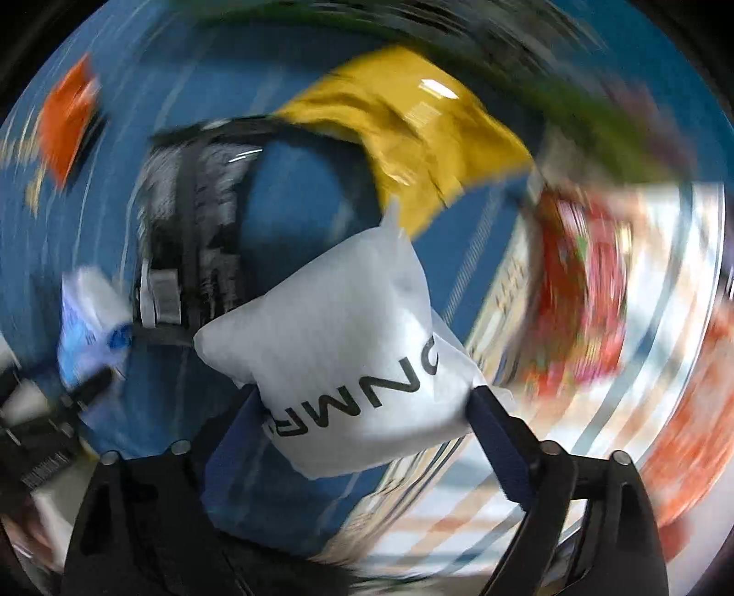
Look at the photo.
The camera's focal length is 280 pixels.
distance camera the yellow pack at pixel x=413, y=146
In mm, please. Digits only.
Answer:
99
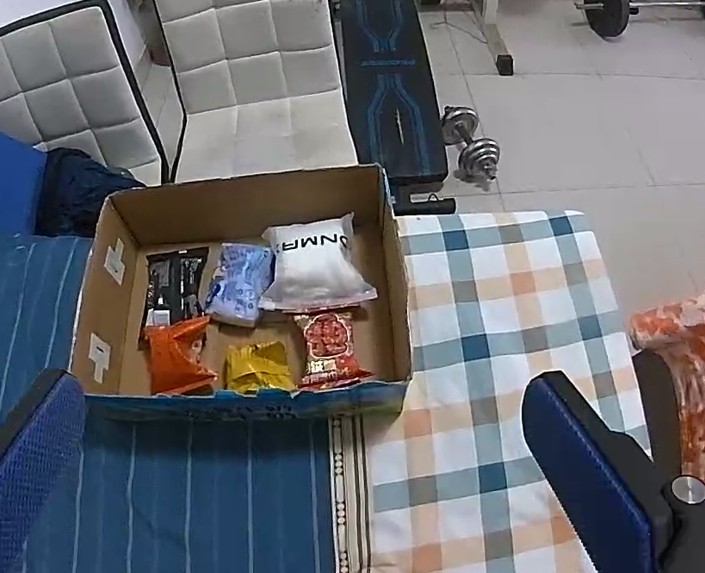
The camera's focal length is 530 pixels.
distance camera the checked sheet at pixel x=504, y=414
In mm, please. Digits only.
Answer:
555
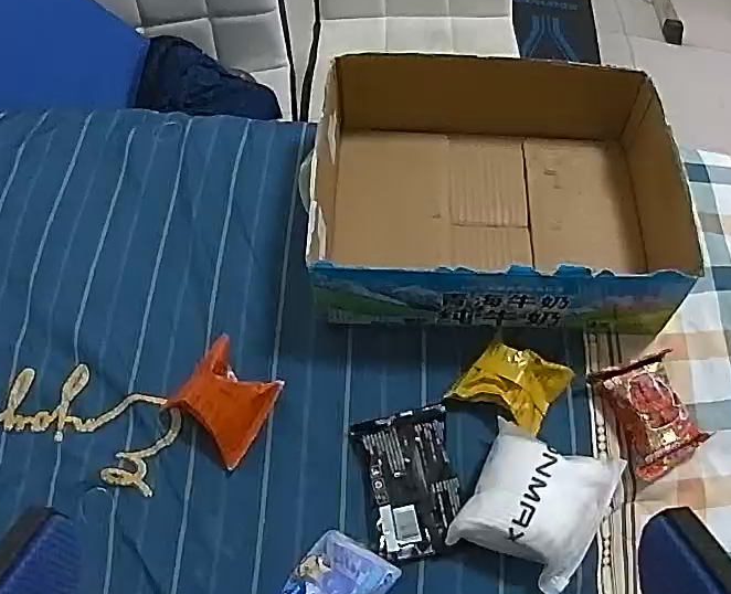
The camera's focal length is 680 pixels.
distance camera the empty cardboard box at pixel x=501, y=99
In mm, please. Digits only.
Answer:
699
